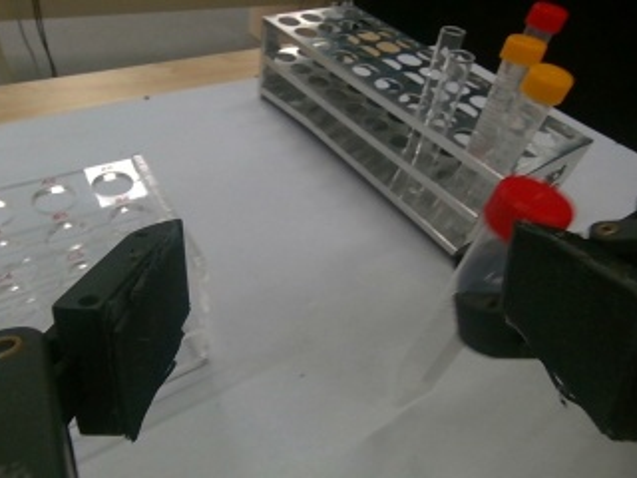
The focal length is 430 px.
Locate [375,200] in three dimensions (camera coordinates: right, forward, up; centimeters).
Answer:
(4.2, 32.4, 2.9)

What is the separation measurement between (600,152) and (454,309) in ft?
1.300

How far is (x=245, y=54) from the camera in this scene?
0.509 metres

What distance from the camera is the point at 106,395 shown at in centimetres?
6.8

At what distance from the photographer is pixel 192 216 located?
0.282 m

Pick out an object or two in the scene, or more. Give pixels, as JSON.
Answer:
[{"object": "red-capped tube", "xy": [502, 247]}]

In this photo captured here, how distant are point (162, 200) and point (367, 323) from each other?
13.0 cm

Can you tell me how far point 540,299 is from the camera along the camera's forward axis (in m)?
0.087

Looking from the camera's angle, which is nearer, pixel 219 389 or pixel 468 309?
pixel 468 309

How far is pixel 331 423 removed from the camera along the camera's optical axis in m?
0.202

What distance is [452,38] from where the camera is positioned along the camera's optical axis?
0.268 meters

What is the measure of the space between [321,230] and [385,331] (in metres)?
0.084

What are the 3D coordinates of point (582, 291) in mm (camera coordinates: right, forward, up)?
(45, 76, -9)

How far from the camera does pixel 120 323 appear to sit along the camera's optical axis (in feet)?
0.224

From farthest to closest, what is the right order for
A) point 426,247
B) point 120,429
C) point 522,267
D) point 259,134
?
point 259,134, point 426,247, point 522,267, point 120,429

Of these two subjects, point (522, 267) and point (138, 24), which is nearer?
point (522, 267)

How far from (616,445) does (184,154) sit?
31.9cm

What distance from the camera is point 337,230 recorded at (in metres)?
0.296
